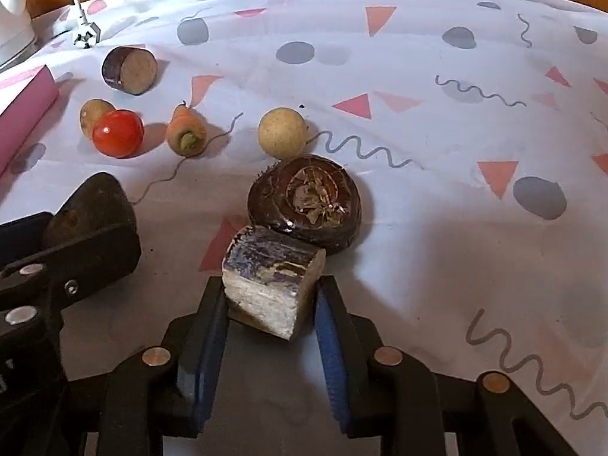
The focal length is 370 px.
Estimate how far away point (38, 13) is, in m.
0.475
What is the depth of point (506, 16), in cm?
23.9
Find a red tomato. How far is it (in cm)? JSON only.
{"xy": [117, 132], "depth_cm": 19.0}
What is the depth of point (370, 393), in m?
0.067
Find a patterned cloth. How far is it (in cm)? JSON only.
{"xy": [544, 162], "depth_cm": 15.9}
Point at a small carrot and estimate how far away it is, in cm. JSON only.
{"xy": [187, 135], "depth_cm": 18.3}
